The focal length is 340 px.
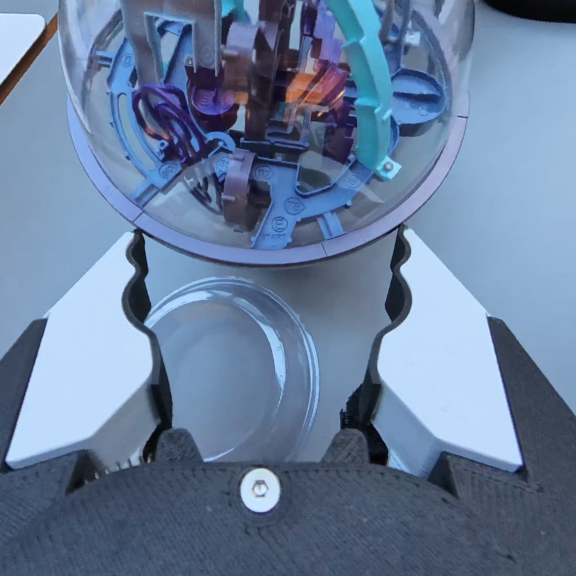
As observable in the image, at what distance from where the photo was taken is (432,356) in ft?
0.26

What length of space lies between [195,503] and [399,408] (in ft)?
0.13

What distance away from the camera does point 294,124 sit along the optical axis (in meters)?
0.10

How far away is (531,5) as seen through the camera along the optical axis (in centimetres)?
22.4

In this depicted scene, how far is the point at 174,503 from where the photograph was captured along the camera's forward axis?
51 mm

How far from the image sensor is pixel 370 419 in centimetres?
7.9

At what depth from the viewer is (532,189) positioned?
19.5cm

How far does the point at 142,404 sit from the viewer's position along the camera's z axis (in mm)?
70

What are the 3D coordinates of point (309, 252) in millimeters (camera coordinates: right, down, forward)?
(7, -14, 121)

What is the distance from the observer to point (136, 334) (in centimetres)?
8.1

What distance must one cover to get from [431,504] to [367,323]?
0.442 feet

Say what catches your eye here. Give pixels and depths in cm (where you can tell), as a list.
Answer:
- maze ball (262, 60): 9.1 cm
- clear round dish (232, 366)

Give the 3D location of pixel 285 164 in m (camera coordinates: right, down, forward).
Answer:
(-0.001, -0.041, 0.107)

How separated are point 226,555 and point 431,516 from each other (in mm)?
28

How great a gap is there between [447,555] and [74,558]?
0.05 m
